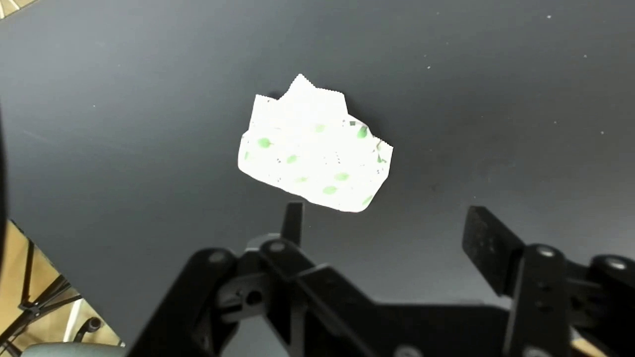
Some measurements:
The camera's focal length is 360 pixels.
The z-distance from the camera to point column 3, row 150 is 45.2 centimeters.
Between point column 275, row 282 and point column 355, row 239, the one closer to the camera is point column 275, row 282.
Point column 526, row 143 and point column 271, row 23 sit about 31.8 centimeters from each other.
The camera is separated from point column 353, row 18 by 37.4 centimeters.
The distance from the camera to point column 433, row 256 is 50.2 centimeters.
